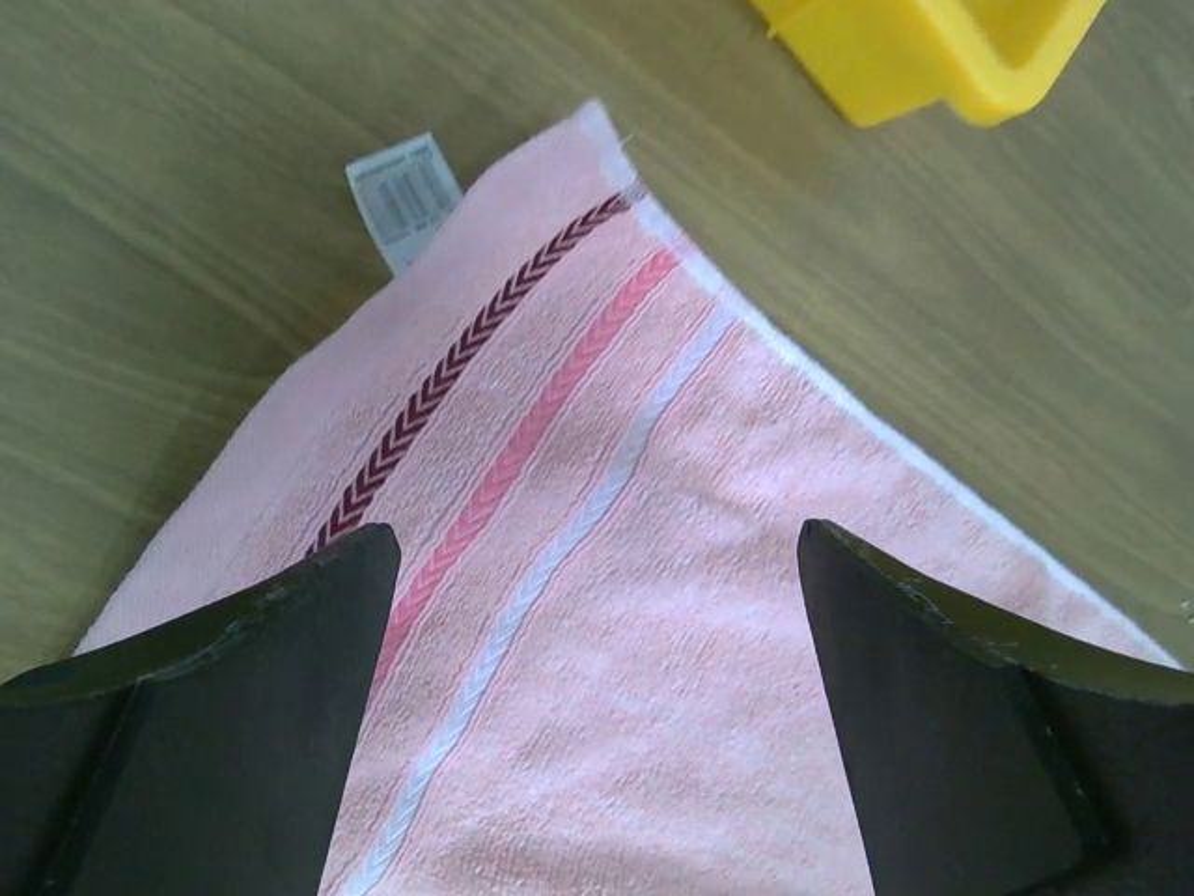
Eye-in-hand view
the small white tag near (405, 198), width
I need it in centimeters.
Approx. 2.8 centimeters
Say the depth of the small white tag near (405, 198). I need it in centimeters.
Approx. 19.7 centimeters
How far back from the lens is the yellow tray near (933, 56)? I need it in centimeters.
Approx. 19.2 centimeters
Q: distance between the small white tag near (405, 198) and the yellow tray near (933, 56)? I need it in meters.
Approx. 0.147 meters
